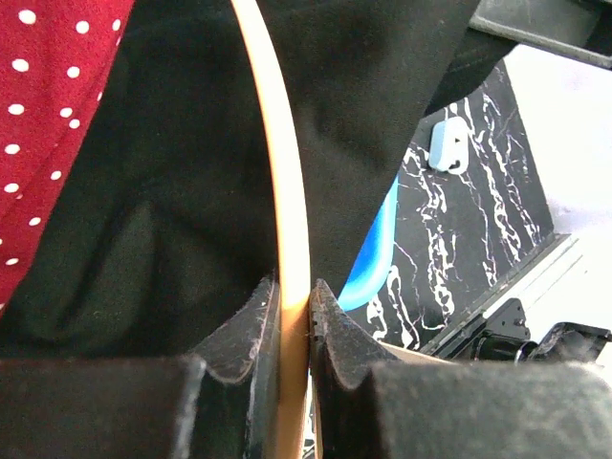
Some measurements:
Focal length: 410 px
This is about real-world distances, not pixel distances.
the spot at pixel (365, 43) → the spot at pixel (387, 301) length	13.5 inches.
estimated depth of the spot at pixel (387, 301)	17.9 inches.
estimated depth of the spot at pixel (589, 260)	26.4 inches.
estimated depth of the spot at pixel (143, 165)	7.8 inches.
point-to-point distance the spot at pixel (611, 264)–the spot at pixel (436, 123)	15.5 inches.
